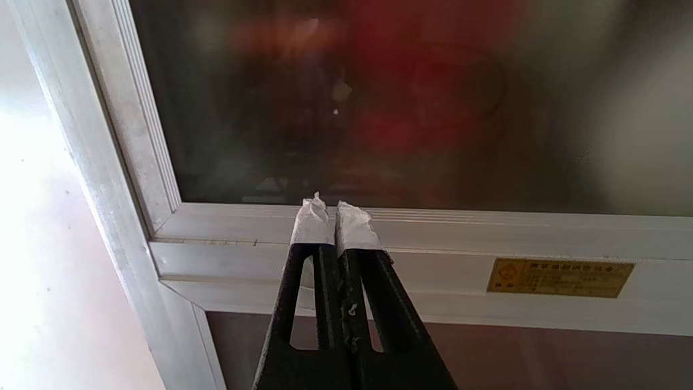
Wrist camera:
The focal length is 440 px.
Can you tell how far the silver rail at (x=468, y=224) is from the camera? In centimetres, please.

approximately 31.3 cm

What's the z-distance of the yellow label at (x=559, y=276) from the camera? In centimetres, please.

approximately 31.6 cm

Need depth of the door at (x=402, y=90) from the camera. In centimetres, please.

approximately 27.5 cm

